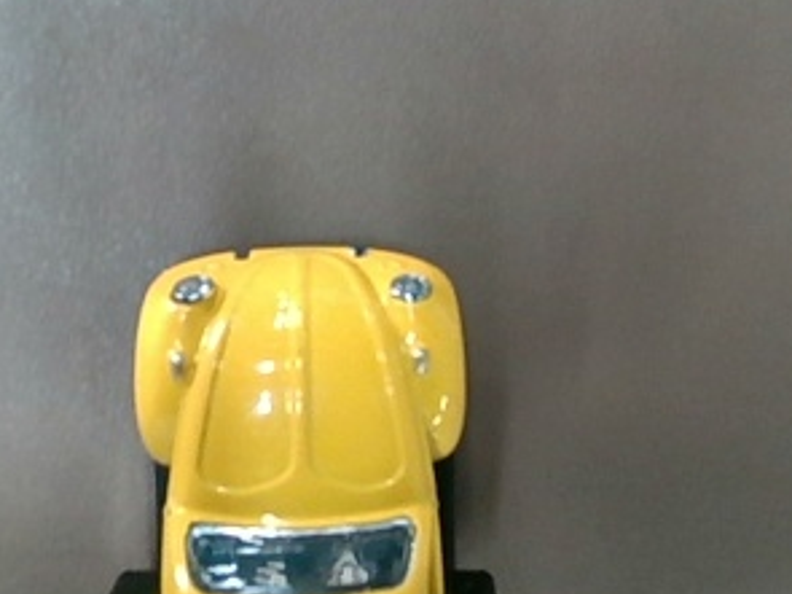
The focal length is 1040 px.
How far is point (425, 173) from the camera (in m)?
0.17
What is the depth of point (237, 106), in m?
0.16
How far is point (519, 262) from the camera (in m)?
0.17
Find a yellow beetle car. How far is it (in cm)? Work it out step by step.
Pixel: (296, 369)
Endpoints: (162, 556), (441, 556)
Span in the image = 441 - 162 = 279 px
Physical span ≈ 3.7 cm
Depth = focal length · physical span / span in the image = 1040 · 3.7 / 279 = 13.8 cm
